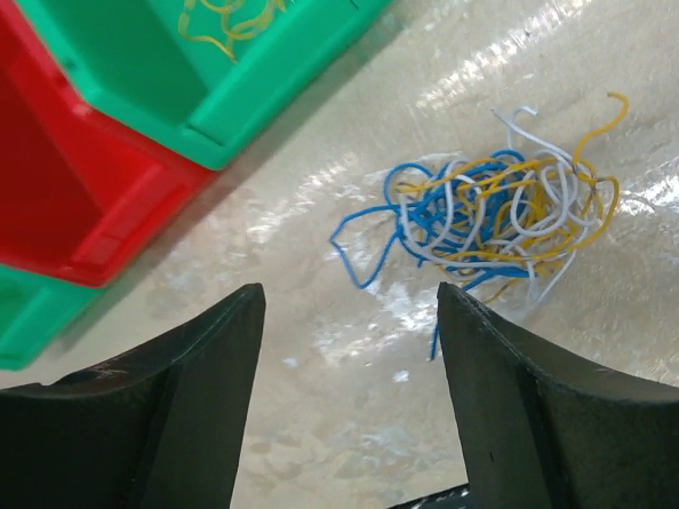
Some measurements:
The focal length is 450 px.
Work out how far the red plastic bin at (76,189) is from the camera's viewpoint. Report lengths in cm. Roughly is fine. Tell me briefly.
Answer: Somewhere near 29 cm.
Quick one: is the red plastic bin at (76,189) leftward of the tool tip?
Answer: Yes
